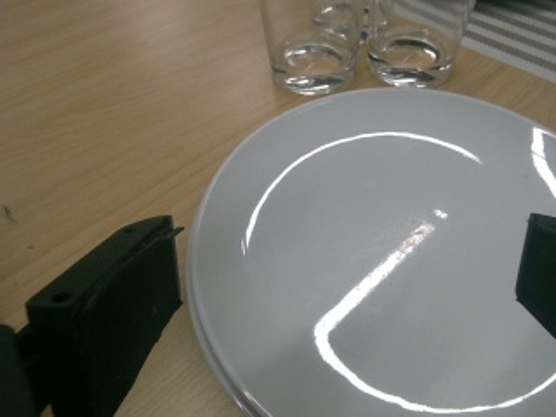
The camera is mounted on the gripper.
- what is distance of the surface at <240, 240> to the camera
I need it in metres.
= 0.183
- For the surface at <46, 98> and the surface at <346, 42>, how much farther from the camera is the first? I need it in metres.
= 0.046
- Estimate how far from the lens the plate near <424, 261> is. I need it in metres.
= 0.175
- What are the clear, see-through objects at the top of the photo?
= Drinking glasses
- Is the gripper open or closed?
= Open
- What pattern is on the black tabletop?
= The tabletop isn't black; it is light brown with a wood grain pattern.
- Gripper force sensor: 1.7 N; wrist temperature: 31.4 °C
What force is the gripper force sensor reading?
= The gripper force sensor is reading 1.7 N.
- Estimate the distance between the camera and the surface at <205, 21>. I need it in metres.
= 0.350
